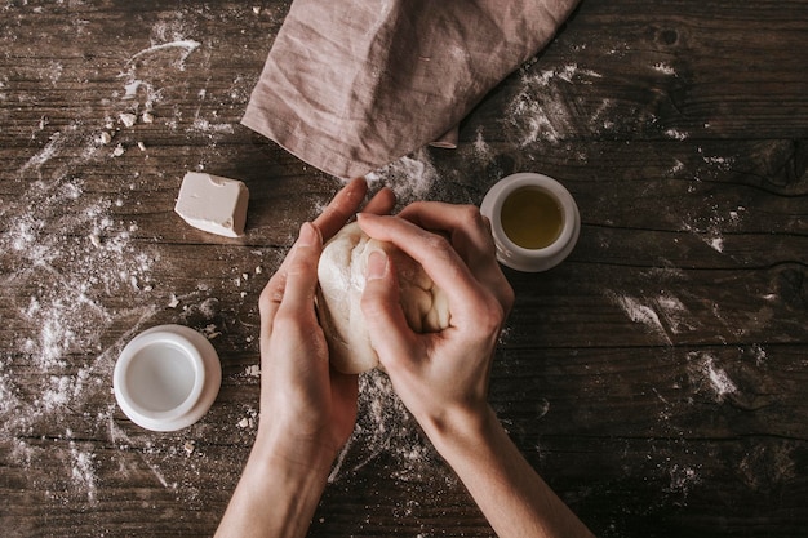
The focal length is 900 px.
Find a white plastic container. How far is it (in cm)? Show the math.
Pixel: (167, 378)
Edge pixels: (123, 410), (211, 345)
Apparent span = sqrt((211 - 123)**2 + (410 - 345)**2) = 109 px
True span ~ 7.5 cm
Depth = focal length * true span / apparent span = 900 * 7.5 / 109 = 61.9 cm
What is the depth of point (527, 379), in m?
0.635
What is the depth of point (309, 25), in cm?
65.0
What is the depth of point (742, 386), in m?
0.637
